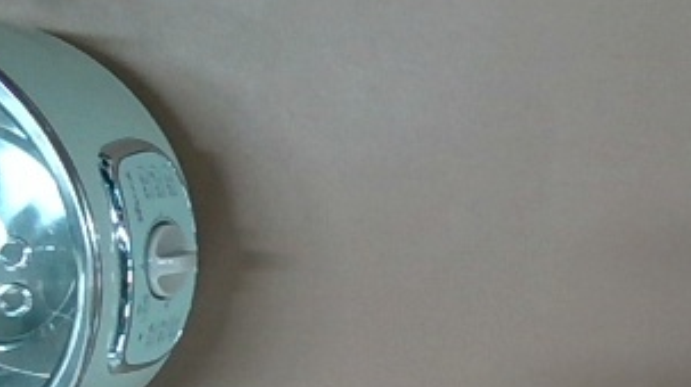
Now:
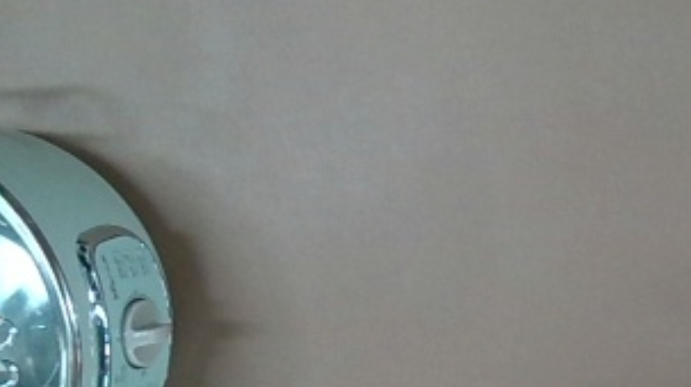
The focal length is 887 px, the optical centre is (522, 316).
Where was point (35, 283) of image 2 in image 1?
[50, 199]
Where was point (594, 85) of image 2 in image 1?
[672, 12]
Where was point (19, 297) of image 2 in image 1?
[29, 213]
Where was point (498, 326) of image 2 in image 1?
[550, 272]
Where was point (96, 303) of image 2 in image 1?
[119, 225]
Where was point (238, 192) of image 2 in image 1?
[273, 110]
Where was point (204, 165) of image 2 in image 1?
[237, 78]
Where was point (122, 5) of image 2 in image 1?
out of view
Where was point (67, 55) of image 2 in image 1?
out of view
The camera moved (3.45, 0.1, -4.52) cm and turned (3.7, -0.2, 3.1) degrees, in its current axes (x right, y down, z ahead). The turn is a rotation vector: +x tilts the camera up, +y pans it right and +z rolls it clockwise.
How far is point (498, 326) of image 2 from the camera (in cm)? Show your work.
Match in image 1: (550, 272)
Lens distortion: small
Without the rotation = (550, 272) rotated by (-3.7, 0.2, -3.1) degrees = (552, 328)
Shift in x = 552 - 498 = 54 px
Pixels from centre = 552 - 522 = 30 px
Depth = (focal length × move right - pixels from centre × move ahead) / shift = (887 × 3.45 - 30 × (-4.52)) / 54 = (3060.15 - (-135.6)) / 54 = 3195.75 / 54 = 59.2 cm
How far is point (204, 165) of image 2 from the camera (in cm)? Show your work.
Match in image 1: (237, 78)
Lens distortion: small
Without the rotation = (237, 78) rotated by (-3.7, 0.2, -3.1) degrees = (234, 154)
Shift in x = 234 - 204 = 30 px
Pixels from centre = 234 - 522 = -288 px
Depth = (focal length × move right - pixels from centre × move ahead) / shift = (887 × 3.45 - (-288) × (-4.52)) / 30 = (3060.15 - 1301.76) / 30 = 1758.39 / 30 = 58.6 cm
